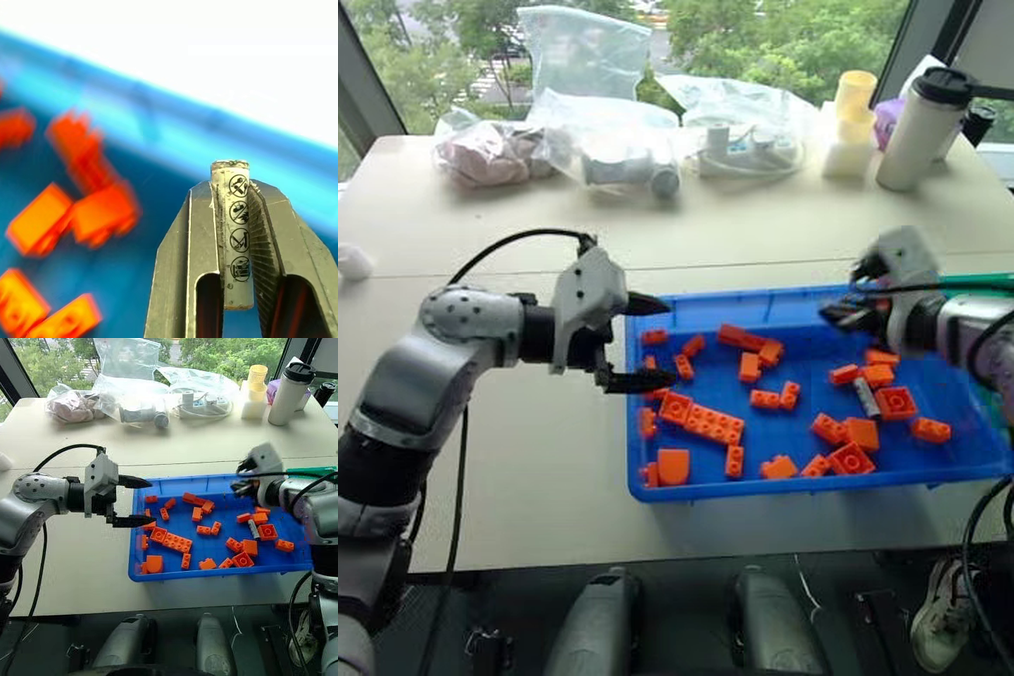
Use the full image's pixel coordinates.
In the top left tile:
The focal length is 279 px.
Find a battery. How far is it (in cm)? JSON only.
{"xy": [233, 236], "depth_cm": 8.8}
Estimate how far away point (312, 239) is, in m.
0.06
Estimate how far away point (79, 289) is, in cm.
15.1
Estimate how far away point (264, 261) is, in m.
0.07
